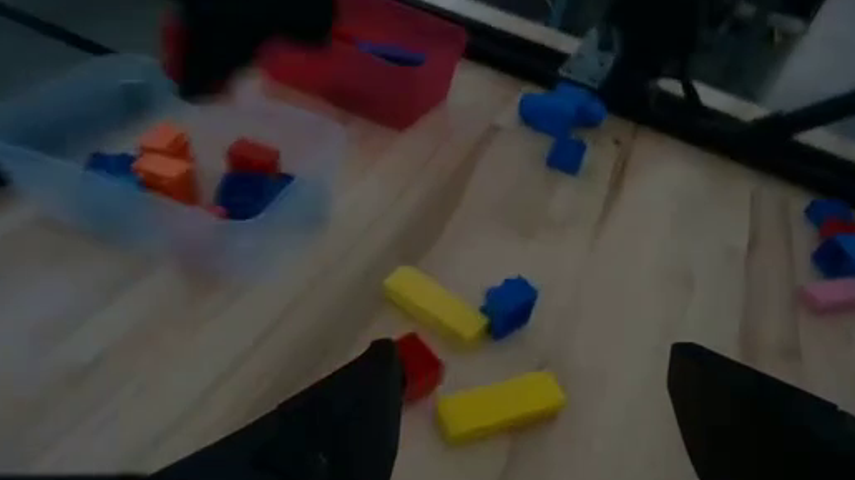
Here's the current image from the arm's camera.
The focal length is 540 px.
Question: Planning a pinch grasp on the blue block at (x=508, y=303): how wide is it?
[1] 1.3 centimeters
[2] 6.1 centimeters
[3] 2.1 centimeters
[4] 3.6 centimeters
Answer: 4

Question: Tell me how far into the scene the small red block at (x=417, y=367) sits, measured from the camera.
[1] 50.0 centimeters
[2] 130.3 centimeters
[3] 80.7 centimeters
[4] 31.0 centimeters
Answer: 4

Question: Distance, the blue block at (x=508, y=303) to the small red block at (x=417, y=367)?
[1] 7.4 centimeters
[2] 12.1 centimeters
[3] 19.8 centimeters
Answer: 1

